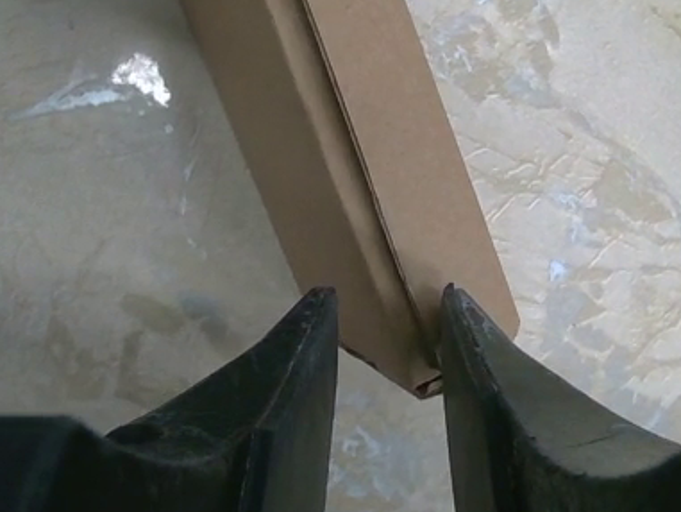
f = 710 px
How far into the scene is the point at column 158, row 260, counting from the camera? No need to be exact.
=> 8 inches.
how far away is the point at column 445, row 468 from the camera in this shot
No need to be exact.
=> 10 inches.
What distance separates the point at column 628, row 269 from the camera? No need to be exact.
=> 11 inches.
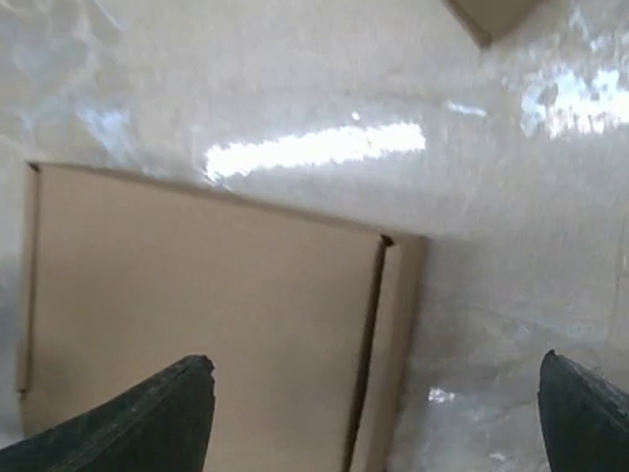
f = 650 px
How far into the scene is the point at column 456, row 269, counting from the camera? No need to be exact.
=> 7 inches.
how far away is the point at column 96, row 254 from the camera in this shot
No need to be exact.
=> 9 inches.
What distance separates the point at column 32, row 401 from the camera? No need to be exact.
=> 9 inches.
